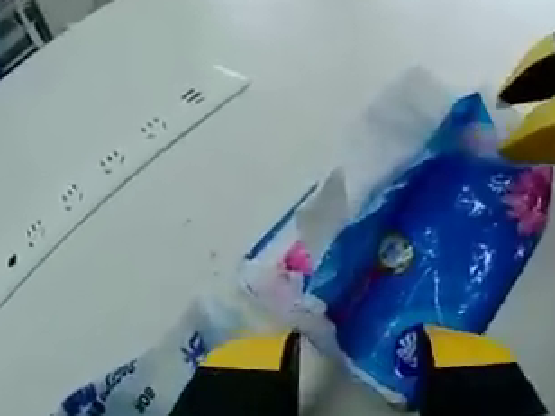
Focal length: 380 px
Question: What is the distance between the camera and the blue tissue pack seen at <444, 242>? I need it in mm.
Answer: 150mm

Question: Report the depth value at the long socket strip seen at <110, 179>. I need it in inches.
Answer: 10.4in

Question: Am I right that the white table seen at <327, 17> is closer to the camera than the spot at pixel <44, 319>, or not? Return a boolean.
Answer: false

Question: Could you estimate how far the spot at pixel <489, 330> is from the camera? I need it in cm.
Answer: 13.4cm

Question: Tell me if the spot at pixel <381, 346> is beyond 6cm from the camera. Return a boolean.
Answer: true

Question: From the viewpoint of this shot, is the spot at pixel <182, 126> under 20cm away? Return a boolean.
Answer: false

